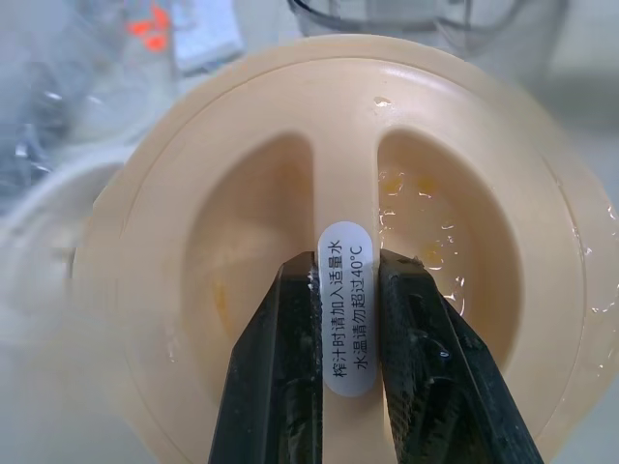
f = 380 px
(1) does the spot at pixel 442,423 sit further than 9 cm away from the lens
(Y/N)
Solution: N
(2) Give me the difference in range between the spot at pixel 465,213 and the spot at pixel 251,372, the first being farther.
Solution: 5.1 cm
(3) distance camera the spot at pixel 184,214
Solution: 10.3 cm
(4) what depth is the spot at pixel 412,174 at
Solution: 11.6 cm
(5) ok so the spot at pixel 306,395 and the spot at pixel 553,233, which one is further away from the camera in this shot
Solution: the spot at pixel 553,233
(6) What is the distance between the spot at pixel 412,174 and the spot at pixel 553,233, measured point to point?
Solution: 4.2 cm
